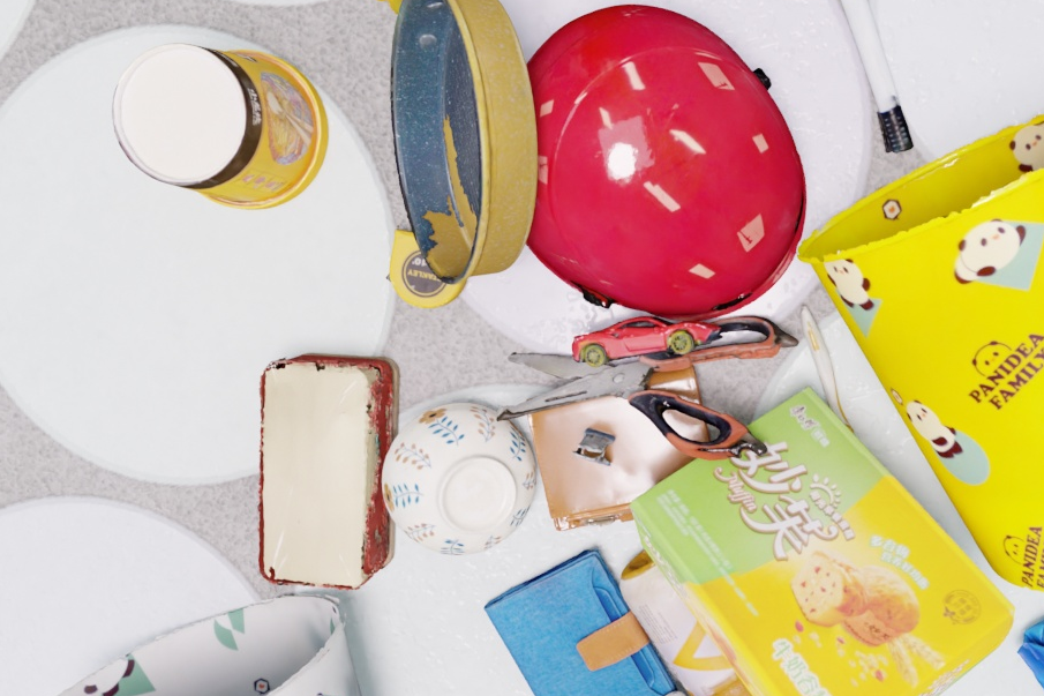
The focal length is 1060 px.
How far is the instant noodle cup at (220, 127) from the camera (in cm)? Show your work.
Edges: (113, 125), (327, 125)
Physical span ≈ 15.2 cm
Span in the image = 327 - 113 = 214 px
Depth = focal length × physical span / span in the image = 1060 × 15.2 / 214 = 75.3 cm
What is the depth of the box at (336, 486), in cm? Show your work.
Edges: (329, 354), (326, 588)
Physical span ≈ 17.3 cm
Span in the image = √((329 - 326)² + (588 - 354)²) = 234 px
Depth = focal length × physical span / span in the image = 1060 × 17.3 / 234 = 78.4 cm
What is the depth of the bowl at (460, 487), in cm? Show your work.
Edges: (381, 478), (538, 478)
Physical span ≈ 11.4 cm
Span in the image = 538 - 381 = 157 px
Depth = focal length × physical span / span in the image = 1060 × 11.4 / 157 = 77.0 cm
